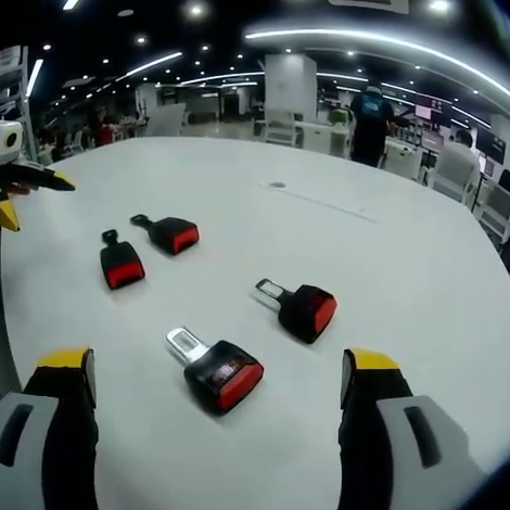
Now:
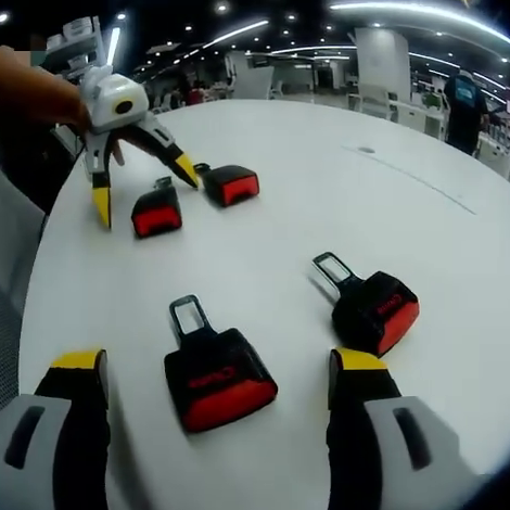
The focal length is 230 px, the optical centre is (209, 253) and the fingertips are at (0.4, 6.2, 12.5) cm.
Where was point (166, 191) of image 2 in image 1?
[123, 247]
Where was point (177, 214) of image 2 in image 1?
[140, 266]
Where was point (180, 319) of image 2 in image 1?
[173, 345]
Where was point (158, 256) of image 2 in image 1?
[134, 303]
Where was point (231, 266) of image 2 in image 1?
[196, 300]
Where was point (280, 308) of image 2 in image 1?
[240, 322]
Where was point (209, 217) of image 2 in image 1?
[165, 264]
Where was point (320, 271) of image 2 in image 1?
[262, 293]
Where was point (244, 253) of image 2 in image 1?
[202, 289]
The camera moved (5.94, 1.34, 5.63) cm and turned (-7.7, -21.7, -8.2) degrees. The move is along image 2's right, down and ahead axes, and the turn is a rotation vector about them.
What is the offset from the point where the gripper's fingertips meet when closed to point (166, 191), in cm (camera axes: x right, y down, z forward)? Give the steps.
Same point in image 1: (123, 247)
Lens distortion: small
With the camera's turn undone = (123, 247) rotated by (7.7, 21.7, 8.2) degrees = (217, 211)
Shift in x = 217 - 166 = 51 px
Pixels from centre = 217 - 209 = 8 px
Depth = (focal length * move right - pixels from centre * move ahead) / shift = (230 * 5.94 - 8 * 5.63) / 51 = (1366.2 - 45.04) / 51 = 1321.16 / 51 = 25.9 cm
Right of the camera ~ -5.0 cm
Down from the camera ~ -7.3 cm
Offset = (right, down, depth) - fingertips = (-5.0, -7.3, 25.9) - (0.4, 6.2, 12.5) = (-5.4, -13.5, 13.4) cm
Between the fingers? no
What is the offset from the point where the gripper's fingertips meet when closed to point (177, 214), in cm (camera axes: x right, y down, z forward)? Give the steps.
Same point in image 1: (140, 266)
Lens distortion: small
With the camera's turn undone = (140, 266) rotated by (7.7, 21.7, 8.2) degrees = (230, 231)
Shift in x = 230 - 177 = 53 px
Pixels from centre = 230 - 209 = 21 px
Depth = (focal length * move right - pixels from centre * move ahead) / shift = (230 * 5.94 - 21 * 5.63) / 53 = (1366.2 - 118.23) / 53 = 1247.97 / 53 = 23.5 cm
Right of the camera = (x - centre x) * depth / focal length = (177 - 209) * 23.5 / 230 = -3.3 cm
Down from the camera = (y - centre y) * depth / focal length = (214 - 253) * 23.5 / 230 = -4.0 cm
Offset = (right, down, depth) - fingertips = (-3.3, -4.0, 23.5) - (0.4, 6.2, 12.5) = (-3.7, -10.2, 11.0) cm
Between the fingers? no
